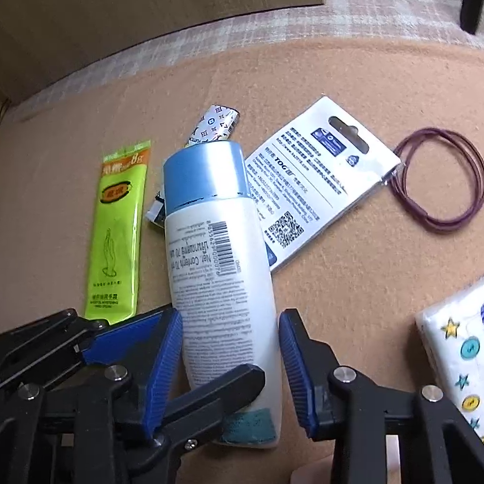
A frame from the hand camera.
(1) To keep a tool well away from the green tube near (118, 237), on which side of the white card near (315, 179) should it wait, right or left in the image?
Solution: Right.
(2) Cutting the photo along a vertical line between the green tube near (118, 237) and the blue cap near (206, 175), which half, left or right, would the blue cap near (206, 175) end up in?
Solution: Right.
(3) In a mirror-image copy of this picture, where would the blue cap near (206, 175) be relative to the pink tube near (308, 480): left or right?
Solution: Right.
(4) To crop the blue cap near (206, 175) out of the photo while keeping the pink tube near (308, 480), which edge should you trim from: top or bottom?
Solution: Top.
(5) Which would a tape measure from the camera show a bigger reading for, the pink tube near (308, 480) or the green tube near (118, 237)?
Solution: The green tube.
(6) Suppose scene points in front of the lens get negative z values. Which object's z is the maximum of the two, the pink tube near (308, 480) or the green tube near (118, 237)?
Solution: The pink tube.
